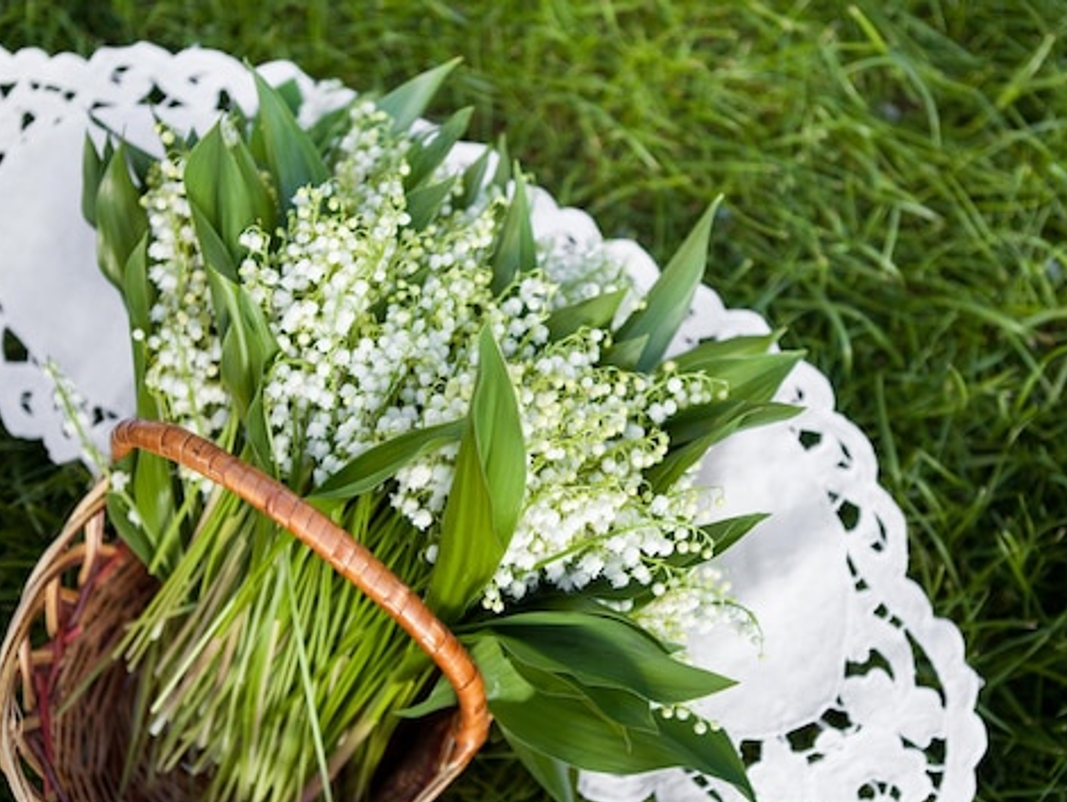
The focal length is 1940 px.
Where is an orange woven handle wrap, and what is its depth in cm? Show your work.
Location: (330, 550)
Endpoints: (130, 419), (484, 696)
Size in the image = sqrt((484 - 130)**2 + (696 - 419)**2) = 449 px
Physical size ~ 16.7 cm
Distance from the camera = focal length * physical size / size in the image = 1940 * 16.7 / 449 = 72.2 cm
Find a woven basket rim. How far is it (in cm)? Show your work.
Location: (94, 557)
Endpoints: (12, 616), (466, 762)
Size in the image = sqrt((466 - 12)**2 + (762 - 616)**2) = 477 px
Physical size ~ 19.6 cm
Distance from the camera = focal length * physical size / size in the image = 1940 * 19.6 / 477 = 79.7 cm
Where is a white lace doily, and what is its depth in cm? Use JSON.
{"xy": [800, 573], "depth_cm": 84.9}
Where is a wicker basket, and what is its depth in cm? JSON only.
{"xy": [98, 716], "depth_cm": 86.9}
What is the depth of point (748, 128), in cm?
105.7
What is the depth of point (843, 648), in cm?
85.1
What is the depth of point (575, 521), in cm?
73.2
